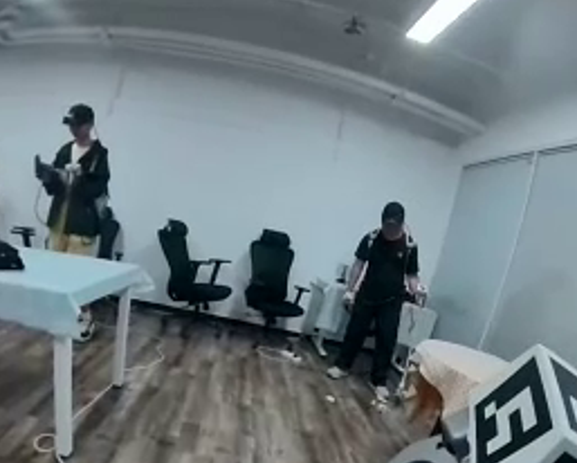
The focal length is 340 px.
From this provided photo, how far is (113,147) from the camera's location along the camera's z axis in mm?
3615

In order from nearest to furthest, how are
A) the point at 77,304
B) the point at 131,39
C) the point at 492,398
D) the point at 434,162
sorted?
the point at 492,398 < the point at 77,304 < the point at 131,39 < the point at 434,162

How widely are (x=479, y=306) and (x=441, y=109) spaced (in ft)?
6.540

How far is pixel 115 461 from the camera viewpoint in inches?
43.45

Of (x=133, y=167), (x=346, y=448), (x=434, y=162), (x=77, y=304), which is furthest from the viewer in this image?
(x=434, y=162)

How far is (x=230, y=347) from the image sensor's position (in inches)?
117.96

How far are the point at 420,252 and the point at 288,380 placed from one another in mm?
2305

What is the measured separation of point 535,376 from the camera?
147 millimetres

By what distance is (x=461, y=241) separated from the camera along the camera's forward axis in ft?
11.664

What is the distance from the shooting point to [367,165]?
3.939 meters

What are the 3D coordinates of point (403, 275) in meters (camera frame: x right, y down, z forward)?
(0.971, 0.338, 2.864)

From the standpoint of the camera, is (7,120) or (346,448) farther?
(7,120)

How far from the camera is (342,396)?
2479 mm

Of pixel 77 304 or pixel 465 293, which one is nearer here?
pixel 77 304

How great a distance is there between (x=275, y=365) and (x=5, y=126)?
13.693 ft

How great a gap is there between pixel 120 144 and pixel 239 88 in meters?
1.424

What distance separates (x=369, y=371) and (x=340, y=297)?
83.5cm

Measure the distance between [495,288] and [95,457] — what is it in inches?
125.97

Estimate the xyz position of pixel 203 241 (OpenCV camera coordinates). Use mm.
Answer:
(-923, 88, 3691)

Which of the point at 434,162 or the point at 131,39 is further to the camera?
the point at 434,162

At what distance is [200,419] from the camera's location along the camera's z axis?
1654mm

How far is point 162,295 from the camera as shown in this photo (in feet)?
11.863

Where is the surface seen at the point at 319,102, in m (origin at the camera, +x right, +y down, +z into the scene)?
(0.355, -1.432, 3.916)
